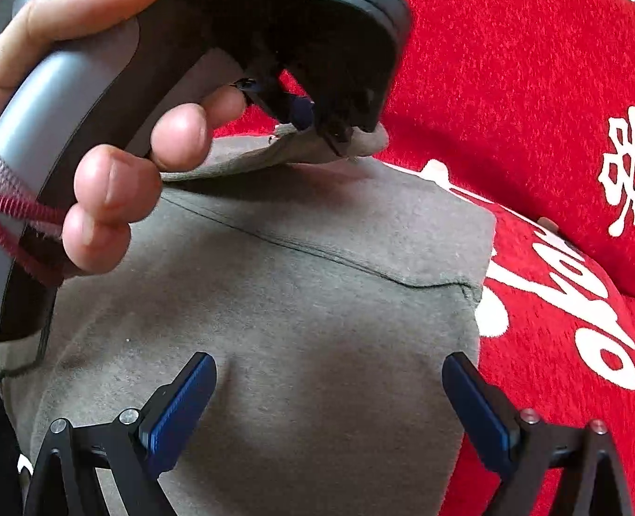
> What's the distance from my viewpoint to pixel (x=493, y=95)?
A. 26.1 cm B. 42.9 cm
A
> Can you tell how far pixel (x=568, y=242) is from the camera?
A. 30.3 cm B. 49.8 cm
A
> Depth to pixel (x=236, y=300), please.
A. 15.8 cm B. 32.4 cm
A
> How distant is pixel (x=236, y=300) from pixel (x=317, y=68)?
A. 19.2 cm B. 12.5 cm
B
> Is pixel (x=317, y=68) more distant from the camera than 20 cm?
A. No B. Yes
A
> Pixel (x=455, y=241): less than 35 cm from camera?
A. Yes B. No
A
